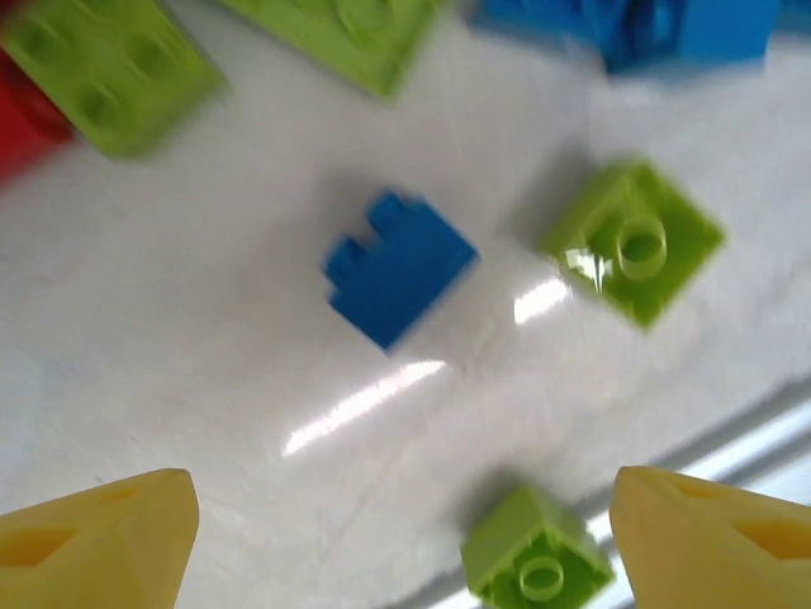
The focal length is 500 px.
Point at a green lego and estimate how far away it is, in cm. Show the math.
Position in the image: (631, 237)
Edge pixels: (582, 195), (685, 284)
Apparent size = sqrt((685 - 582)**2 + (284 - 195)**2) = 136 px
Real size ~ 3.4 cm
Depth = focal length * real size / apparent size = 500 * 3.4 / 136 = 12.5 cm
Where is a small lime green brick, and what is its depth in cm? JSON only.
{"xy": [534, 557], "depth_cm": 14.3}
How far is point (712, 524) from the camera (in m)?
0.067
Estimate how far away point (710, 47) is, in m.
0.104
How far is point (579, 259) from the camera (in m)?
0.124
